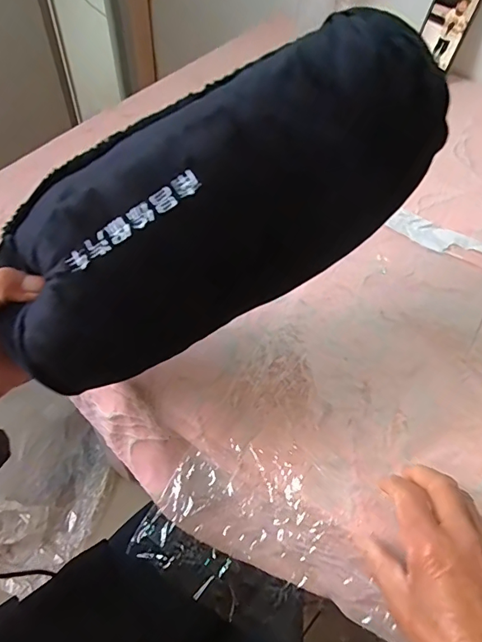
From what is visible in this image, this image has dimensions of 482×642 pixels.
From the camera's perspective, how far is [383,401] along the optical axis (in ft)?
1.305

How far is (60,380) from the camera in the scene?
0.280 meters

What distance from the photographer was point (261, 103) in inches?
9.98

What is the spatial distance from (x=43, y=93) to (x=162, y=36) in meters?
0.331

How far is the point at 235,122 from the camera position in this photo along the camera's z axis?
25.2 cm

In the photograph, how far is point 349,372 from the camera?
0.413 meters

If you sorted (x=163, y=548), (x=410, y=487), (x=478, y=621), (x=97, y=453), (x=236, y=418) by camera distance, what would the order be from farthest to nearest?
1. (x=97, y=453)
2. (x=236, y=418)
3. (x=163, y=548)
4. (x=410, y=487)
5. (x=478, y=621)

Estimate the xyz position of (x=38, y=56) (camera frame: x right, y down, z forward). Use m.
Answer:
(-0.490, -0.639, 1.088)

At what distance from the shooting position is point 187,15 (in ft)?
3.661

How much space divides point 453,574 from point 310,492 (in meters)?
0.119

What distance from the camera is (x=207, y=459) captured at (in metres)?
0.361

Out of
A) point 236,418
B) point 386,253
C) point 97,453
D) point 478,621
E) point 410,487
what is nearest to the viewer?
point 478,621

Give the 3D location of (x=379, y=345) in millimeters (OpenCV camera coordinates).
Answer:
(138, 25, 434)

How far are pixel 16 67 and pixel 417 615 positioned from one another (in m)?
1.260

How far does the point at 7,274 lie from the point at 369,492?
31.0 centimetres

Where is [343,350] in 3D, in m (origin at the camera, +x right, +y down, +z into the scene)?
(0.101, 0.029, 0.429)

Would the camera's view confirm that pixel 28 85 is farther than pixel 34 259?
Yes

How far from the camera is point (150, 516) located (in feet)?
1.148

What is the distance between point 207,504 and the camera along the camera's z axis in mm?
348

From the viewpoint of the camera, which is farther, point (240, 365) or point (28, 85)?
point (28, 85)

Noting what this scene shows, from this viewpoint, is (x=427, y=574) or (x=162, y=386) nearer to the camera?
(x=427, y=574)

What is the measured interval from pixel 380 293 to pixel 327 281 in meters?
0.059

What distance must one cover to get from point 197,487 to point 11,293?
201 mm
